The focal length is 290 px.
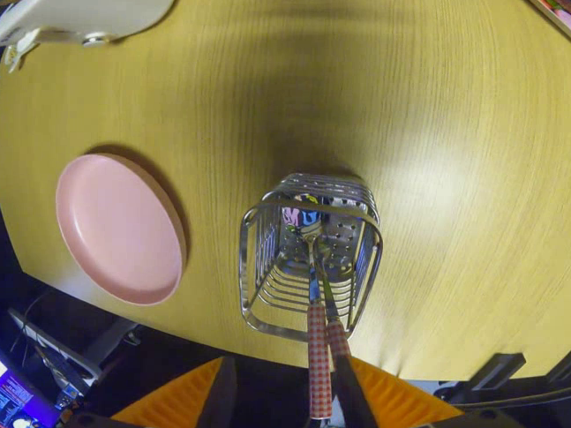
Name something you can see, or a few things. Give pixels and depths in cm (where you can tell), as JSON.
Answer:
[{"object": "wooden desk", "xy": [467, 185], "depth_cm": 20.0}, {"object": "wire cutlery holder", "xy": [352, 236]}, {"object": "pink plate", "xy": [120, 228], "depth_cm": 30.7}]

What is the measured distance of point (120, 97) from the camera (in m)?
0.25

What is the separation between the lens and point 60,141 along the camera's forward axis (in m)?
0.29

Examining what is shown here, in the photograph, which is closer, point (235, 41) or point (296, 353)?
point (235, 41)

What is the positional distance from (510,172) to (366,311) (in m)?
0.20

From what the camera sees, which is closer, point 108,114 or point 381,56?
point 381,56

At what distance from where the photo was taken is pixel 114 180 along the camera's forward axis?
28.3 cm

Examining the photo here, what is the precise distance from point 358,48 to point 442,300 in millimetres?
266

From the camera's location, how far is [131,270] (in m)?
0.33

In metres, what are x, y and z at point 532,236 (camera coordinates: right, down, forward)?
(0.225, 0.013, 0.192)

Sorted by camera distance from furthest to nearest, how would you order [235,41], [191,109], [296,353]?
[296,353]
[191,109]
[235,41]

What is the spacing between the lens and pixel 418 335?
0.26 m

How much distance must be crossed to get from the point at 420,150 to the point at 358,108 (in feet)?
0.20

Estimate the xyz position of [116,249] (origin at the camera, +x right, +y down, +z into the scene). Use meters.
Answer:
(-0.215, 0.045, 0.322)

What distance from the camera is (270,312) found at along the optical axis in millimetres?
296

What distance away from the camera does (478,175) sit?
0.637ft

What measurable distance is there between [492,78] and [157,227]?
358mm

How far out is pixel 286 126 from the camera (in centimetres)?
22.6
